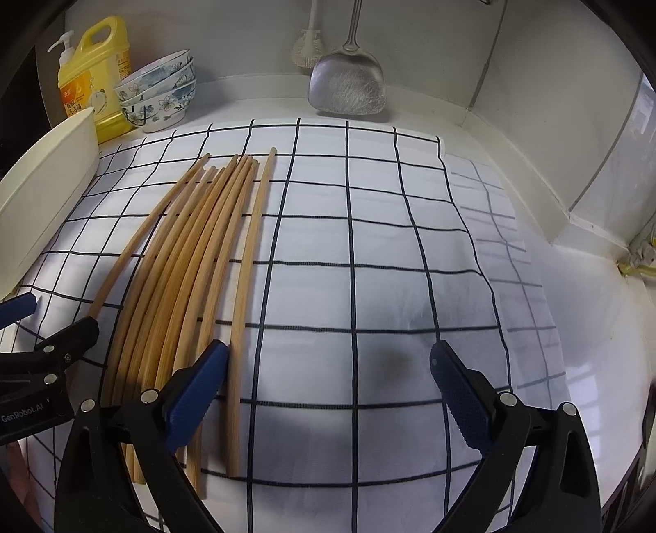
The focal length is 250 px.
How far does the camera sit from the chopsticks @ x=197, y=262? The chopsticks @ x=197, y=262 is at a depth of 135 mm.
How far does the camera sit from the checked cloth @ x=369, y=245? The checked cloth @ x=369, y=245 is at a depth of 156 mm.
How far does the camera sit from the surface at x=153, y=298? The surface at x=153, y=298 is at a depth of 119 mm.
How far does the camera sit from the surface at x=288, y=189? The surface at x=288, y=189 is at a depth of 179 mm.
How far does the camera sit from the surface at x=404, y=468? The surface at x=404, y=468 is at a depth of 90 mm.
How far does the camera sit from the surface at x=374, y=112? The surface at x=374, y=112 is at a depth of 261 mm.
